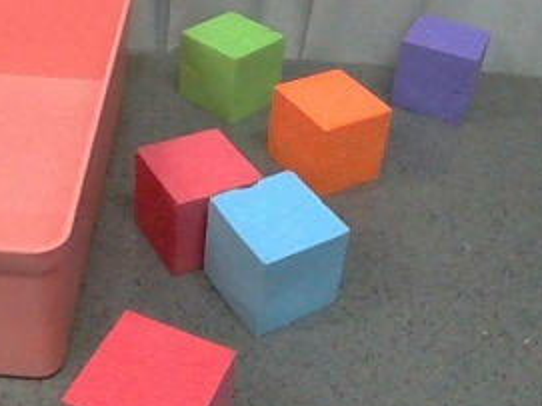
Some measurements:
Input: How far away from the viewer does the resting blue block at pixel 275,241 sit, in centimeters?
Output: 43.0 cm
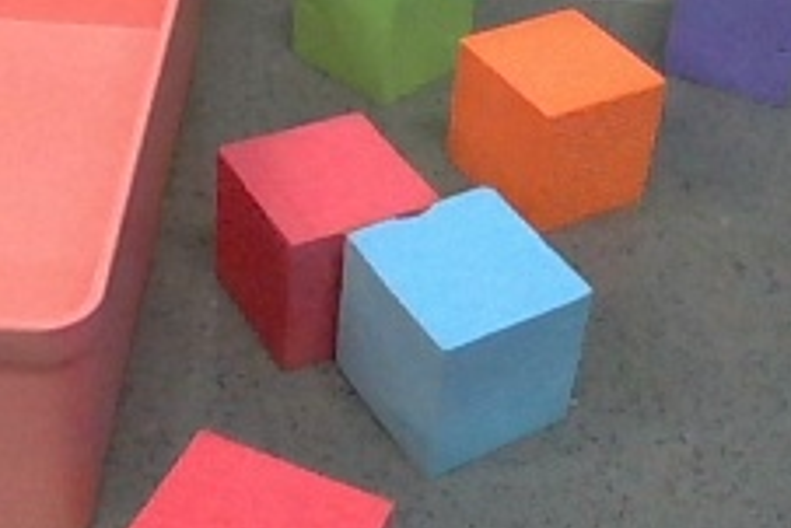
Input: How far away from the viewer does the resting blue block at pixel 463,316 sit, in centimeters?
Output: 42.7 cm
